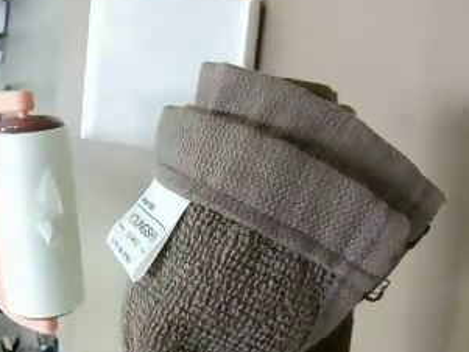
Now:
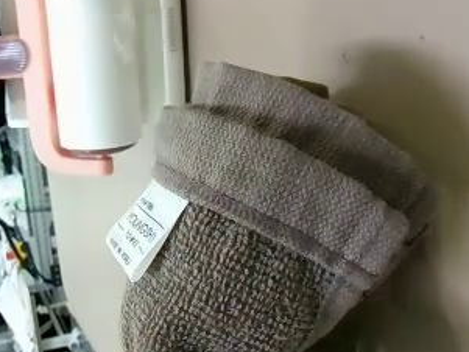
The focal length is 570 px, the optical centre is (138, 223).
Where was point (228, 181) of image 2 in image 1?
moved
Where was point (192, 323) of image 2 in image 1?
moved
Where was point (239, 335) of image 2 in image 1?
moved
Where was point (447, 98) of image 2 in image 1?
out of view
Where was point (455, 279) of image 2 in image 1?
out of view
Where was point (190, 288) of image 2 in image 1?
moved
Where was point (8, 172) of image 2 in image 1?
out of view
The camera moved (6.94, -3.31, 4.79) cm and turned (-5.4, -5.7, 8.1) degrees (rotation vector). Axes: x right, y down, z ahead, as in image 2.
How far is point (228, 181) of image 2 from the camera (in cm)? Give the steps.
Same point in image 1: it moved, so can't triangulate
Estimated depth ≈ 11.0 cm
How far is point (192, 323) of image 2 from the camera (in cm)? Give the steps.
Same point in image 1: it moved, so can't triangulate
Estimated depth ≈ 11.0 cm
